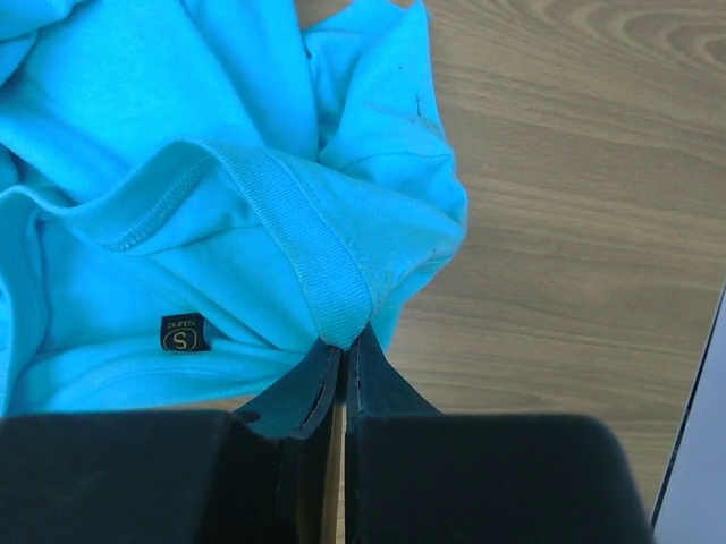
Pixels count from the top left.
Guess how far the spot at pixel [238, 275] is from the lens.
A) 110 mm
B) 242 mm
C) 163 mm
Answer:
C
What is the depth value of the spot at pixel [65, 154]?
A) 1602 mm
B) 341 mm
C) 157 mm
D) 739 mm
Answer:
C
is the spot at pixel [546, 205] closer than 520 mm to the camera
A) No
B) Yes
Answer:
B
